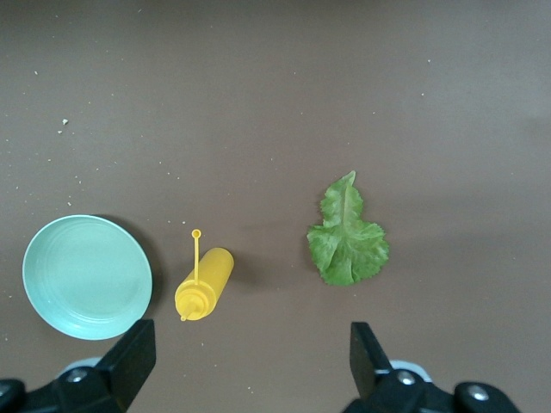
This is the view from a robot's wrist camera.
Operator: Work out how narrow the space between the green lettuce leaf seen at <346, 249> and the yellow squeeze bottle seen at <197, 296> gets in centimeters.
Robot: 11.3
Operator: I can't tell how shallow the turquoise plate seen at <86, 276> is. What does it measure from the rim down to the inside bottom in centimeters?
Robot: 1.9
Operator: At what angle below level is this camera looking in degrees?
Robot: 81
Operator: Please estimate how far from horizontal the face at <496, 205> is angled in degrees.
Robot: 0
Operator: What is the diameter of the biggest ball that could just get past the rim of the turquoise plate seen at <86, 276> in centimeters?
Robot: 18.5
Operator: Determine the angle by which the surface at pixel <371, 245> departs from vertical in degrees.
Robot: 77
